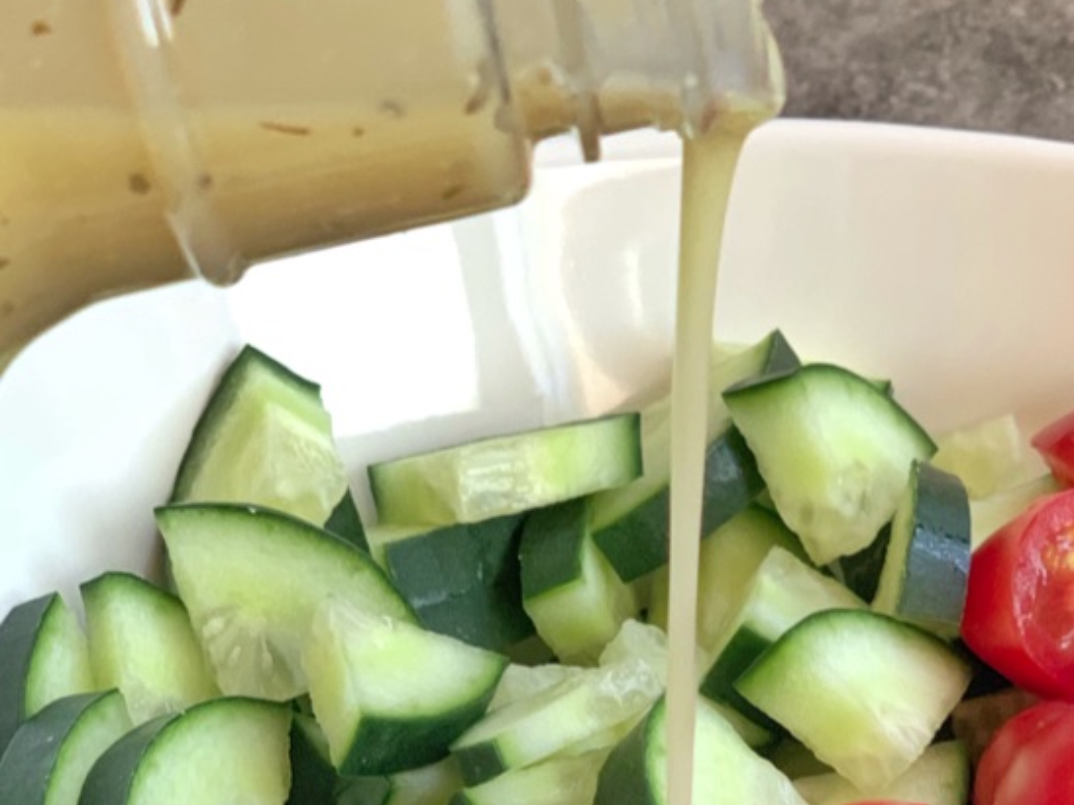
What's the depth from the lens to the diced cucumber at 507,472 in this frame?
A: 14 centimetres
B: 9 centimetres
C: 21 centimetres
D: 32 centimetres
D
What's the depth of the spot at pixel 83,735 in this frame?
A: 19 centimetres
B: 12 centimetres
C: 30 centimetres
C
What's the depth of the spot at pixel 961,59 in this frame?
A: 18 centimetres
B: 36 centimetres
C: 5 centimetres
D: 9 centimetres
B
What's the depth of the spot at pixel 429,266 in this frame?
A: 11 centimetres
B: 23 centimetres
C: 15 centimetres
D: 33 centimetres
D
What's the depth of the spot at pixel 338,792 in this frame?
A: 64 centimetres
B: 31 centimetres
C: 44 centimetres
B
